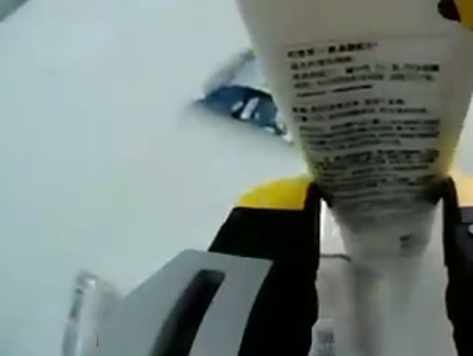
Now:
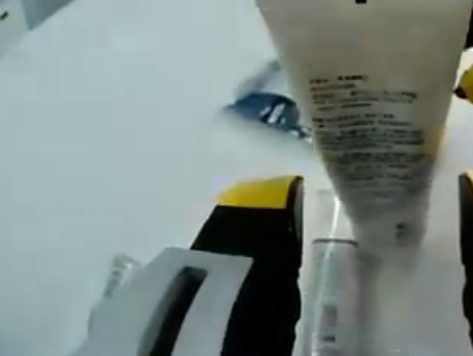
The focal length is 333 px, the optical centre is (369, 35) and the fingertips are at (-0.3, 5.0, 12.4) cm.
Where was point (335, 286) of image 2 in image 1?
[329, 308]
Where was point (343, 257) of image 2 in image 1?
[336, 275]
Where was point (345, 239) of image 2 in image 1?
[336, 253]
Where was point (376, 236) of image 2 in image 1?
[374, 249]
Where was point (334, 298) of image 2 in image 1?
[329, 322]
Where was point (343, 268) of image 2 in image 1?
[337, 288]
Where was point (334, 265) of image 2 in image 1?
[326, 284]
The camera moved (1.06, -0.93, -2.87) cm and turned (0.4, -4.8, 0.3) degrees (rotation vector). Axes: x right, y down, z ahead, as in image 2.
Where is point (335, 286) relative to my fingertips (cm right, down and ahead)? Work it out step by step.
In image 1: (329, 308)
Lens distortion: too large to triangulate
Depth by eye ≈ 14.9 cm
Right of the camera ≈ -1.9 cm
Down from the camera ≈ 14.2 cm
From the fingertips = (right, down, depth) − fingertips = (-1.9, 14.2, 14.9) − (-0.3, 5.0, 12.4) = (-1.6, 9.2, 2.5) cm
Between the fingers? no
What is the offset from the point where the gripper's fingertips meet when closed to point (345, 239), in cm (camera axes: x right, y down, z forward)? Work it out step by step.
In image 1: (336, 253)
Lens distortion: large, but it has little effect on this depth
With the camera's turn undone = (336, 253) rotated by (-0.4, 4.8, -0.3) degrees = (365, 255)
Disparity in x = 365 − 345 = 20 px
Pixels from centre = 365 − 369 = -4 px
Depth = (focal length × move right − pixels from centre × move ahead) ÷ disparity = (333 × 1.06 − (-4) × (-2.87)) ÷ 20 = (352.98 − 11.48) ÷ 20 = 341.5 ÷ 20 = 17.1 cm
Right of the camera ≈ -1.4 cm
Down from the camera ≈ 12.1 cm
From the fingertips = (right, down, depth) − fingertips = (-1.4, 12.1, 17.1) − (-0.3, 5.0, 12.4) = (-1.1, 7.1, 4.7) cm
Between the fingers? no
